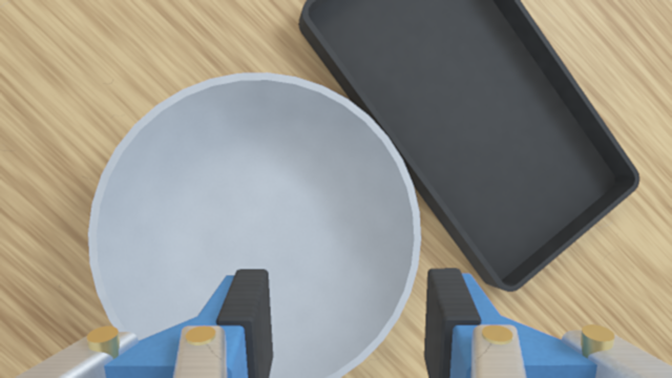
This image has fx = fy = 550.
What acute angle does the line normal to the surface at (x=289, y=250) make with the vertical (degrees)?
0
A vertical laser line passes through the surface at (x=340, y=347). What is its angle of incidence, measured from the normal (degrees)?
61
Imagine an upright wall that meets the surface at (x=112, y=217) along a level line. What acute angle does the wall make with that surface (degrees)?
26
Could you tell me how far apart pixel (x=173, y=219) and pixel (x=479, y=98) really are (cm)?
16
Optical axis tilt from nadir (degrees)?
9
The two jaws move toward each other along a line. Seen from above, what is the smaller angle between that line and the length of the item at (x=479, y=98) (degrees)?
53
